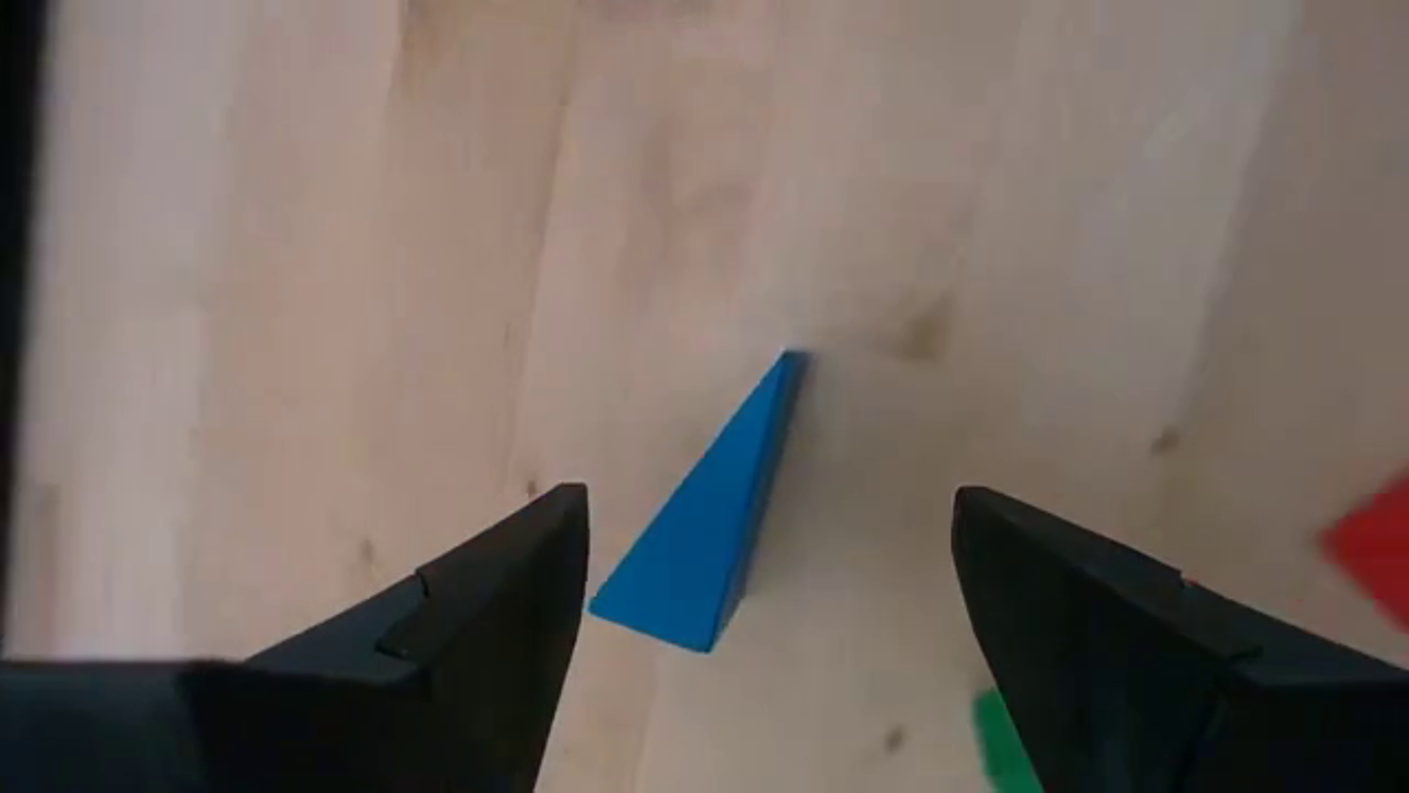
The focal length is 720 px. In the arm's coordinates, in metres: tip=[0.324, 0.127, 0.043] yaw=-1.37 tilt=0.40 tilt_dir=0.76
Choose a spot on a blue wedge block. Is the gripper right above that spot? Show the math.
Blue wedge block: at (705, 518)
Spot straight below the gripper: (805, 488)
Error right in the image ≈ -0.017 m
Error up in the image ≈ -0.004 m
Image right, in the arm's axes = (cos(yaw), sin(yaw)) = (cos(-1.37), sin(-1.37)) = (0.199, -0.980)
Image up, in the arm's axes = (-sin(yaw), cos(yaw)) = (0.980, 0.199)
Move = error right × image right + error up × image up = -0.017 × (0.199, -0.980) + (-0.004) × (0.980, 0.199) = (-0.007, 0.016) m
Goal = tip + move = (0.324, 0.127) + (-0.007, 0.016) = (0.317, 0.143) m
Length of the move = √((-0.007)² + 0.016²) = 0.017 m
Lined up (within 0.02 m)? 0.017 < 0.02, so yes
